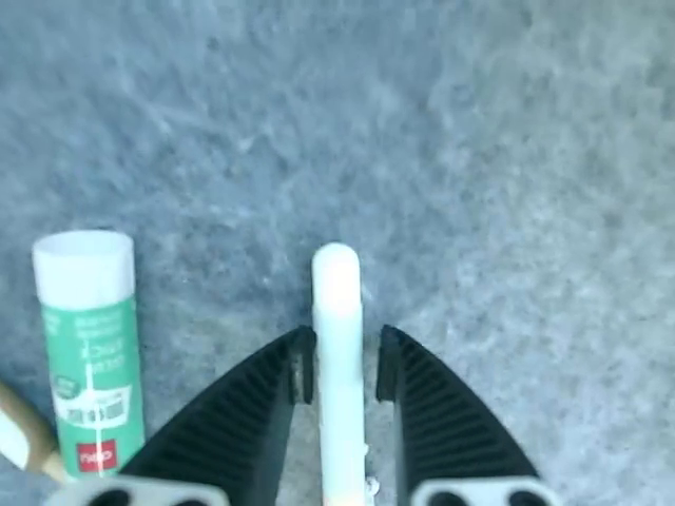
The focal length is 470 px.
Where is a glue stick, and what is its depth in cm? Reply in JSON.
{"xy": [90, 337], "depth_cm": 10.7}
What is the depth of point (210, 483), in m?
0.078
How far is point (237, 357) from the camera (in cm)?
12.7
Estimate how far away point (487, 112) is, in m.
0.108
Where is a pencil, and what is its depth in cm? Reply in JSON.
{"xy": [22, 439], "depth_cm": 12.6}
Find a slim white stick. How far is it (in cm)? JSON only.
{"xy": [339, 291], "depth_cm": 11.3}
